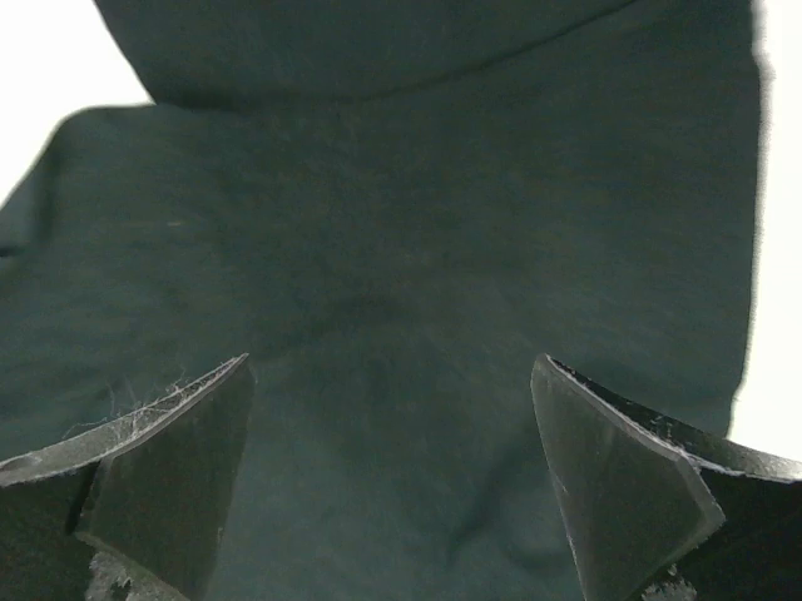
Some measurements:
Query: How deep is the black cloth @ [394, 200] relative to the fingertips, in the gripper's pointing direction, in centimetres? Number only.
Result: 9.6
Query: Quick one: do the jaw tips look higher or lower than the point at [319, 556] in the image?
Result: higher
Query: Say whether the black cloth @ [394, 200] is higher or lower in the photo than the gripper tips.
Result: higher
